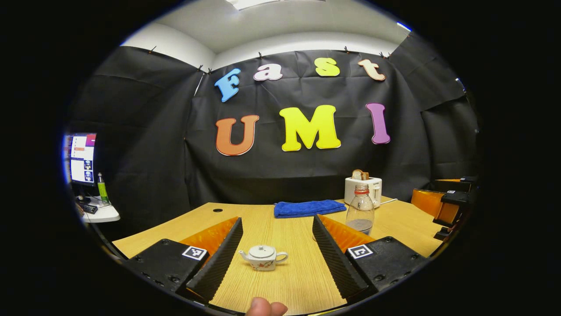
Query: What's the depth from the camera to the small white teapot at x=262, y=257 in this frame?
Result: 21.3 centimetres.
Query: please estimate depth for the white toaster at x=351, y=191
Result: 61.3 centimetres.
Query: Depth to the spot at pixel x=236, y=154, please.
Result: 84.9 centimetres.
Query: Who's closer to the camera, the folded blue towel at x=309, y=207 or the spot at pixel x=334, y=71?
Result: The folded blue towel at x=309, y=207.
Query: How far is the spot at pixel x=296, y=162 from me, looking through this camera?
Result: 79.0 centimetres.
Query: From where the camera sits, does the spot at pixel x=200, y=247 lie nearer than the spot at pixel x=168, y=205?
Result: Yes.
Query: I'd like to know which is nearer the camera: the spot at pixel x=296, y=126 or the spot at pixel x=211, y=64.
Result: The spot at pixel x=296, y=126.
